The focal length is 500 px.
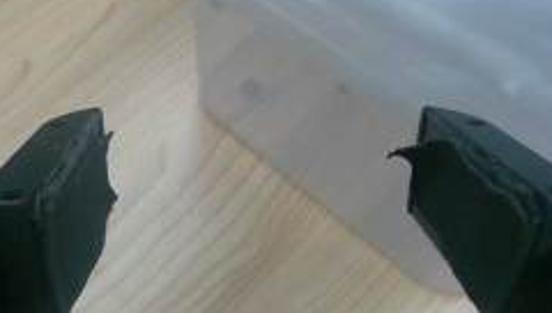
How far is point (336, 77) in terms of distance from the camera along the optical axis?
0.163 metres

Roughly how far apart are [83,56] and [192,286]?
146 millimetres

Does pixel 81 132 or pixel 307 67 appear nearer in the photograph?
pixel 81 132

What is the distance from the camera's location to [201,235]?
9.03 inches

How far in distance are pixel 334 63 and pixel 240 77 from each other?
0.220ft

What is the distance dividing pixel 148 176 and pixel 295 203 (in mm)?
73

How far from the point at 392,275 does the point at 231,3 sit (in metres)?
0.137

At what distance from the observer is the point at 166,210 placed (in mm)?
234

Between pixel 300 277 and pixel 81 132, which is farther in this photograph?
pixel 300 277

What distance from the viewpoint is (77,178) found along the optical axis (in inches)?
3.26

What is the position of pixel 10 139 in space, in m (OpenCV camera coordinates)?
(-0.137, -0.009, 0.245)

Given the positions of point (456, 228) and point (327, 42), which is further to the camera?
point (327, 42)

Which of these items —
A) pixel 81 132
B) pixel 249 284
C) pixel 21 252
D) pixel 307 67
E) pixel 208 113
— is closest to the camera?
pixel 21 252

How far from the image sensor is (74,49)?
27.6 centimetres

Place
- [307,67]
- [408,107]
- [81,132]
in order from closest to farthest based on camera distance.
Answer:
[81,132]
[408,107]
[307,67]

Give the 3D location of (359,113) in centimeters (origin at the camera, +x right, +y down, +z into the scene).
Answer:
(2.9, -1.5, 17.8)

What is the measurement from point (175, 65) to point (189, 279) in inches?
4.78

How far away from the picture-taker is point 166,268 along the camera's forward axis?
0.723 feet

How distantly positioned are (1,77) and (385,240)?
21.9cm

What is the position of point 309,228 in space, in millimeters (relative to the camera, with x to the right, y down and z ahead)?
(15, 34, 235)

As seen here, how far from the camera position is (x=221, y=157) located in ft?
0.820

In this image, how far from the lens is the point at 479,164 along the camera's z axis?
90mm

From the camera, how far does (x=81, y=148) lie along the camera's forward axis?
8.7cm
